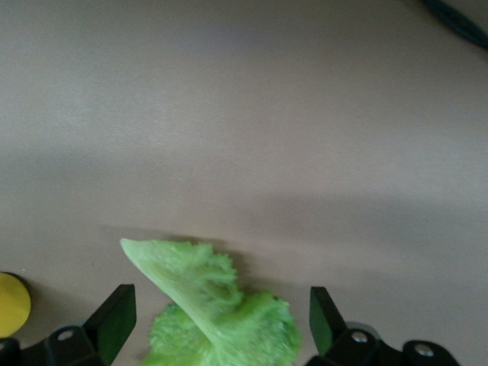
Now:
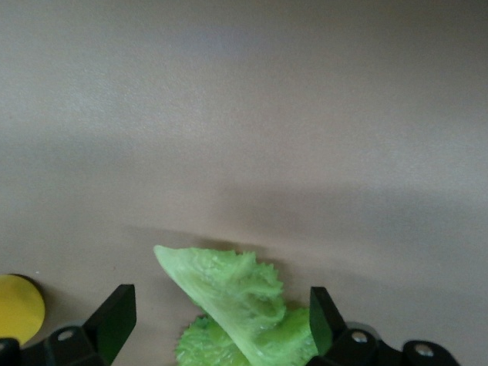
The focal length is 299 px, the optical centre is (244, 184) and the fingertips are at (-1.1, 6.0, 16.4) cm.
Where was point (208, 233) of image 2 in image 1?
[175, 230]
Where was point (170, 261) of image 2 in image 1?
[135, 252]
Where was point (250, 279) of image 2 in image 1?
[207, 267]
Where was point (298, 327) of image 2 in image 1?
[252, 309]
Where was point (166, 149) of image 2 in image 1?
[136, 157]
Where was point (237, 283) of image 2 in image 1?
[195, 270]
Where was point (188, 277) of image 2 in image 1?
[151, 265]
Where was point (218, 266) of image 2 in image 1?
[176, 255]
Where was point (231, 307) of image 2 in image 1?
[190, 291]
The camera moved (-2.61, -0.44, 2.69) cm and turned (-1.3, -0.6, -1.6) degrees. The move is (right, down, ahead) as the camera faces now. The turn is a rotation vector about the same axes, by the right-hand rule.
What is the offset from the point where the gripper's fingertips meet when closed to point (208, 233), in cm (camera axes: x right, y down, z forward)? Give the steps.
Same point in image 1: (175, 230)
Lens distortion: small
With the camera's turn undone = (175, 230) rotated by (1.3, 0.6, 1.6) degrees = (177, 221)
Disparity in x = 177 - 208 = -31 px
Pixels from centre = 177 - 244 = -67 px
Depth = (focal length * move right - pixels from centre * move ahead) / disparity = (299 * (-2.61) - (-67) * 2.69) / (-31) = (-780.39 - (-180.23)) / (-31) = -600.16 / (-31) = 19.4 cm
Right of the camera = (x - centre x) * depth / focal length = (208 - 244) * 19.4 / 299 = -2.3 cm
Down from the camera = (y - centre y) * depth / focal length = (233 - 184) * 19.4 / 299 = 3.2 cm
Offset = (right, down, depth) - fingertips = (-2.3, 3.2, 19.4) - (-1.1, 6.0, 16.4) = (-1.2, -2.8, 3.0) cm
Between the fingers? no
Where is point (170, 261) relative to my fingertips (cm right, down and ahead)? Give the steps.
Same point in image 1: (135, 252)
Lens distortion: small
With the camera's turn undone = (135, 252) rotated by (1.3, 0.6, 1.6) degrees = (137, 242)
Disparity in x = 137 - 170 = -33 px
Pixels from centre = 137 - 244 = -107 px
Depth = (focal length * move right - pixels from centre * move ahead) / disparity = (299 * (-2.61) - (-107) * 2.69) / (-33) = (-780.39 - (-287.83)) / (-33) = -492.56 / (-33) = 14.9 cm
Right of the camera = (x - centre x) * depth / focal length = (170 - 244) * 14.9 / 299 = -3.7 cm
Down from the camera = (y - centre y) * depth / focal length = (261 - 184) * 14.9 / 299 = 3.8 cm
Offset = (right, down, depth) - fingertips = (-3.7, 3.8, 14.9) - (-1.1, 6.0, 16.4) = (-2.6, -2.2, -1.5) cm
Between the fingers? no
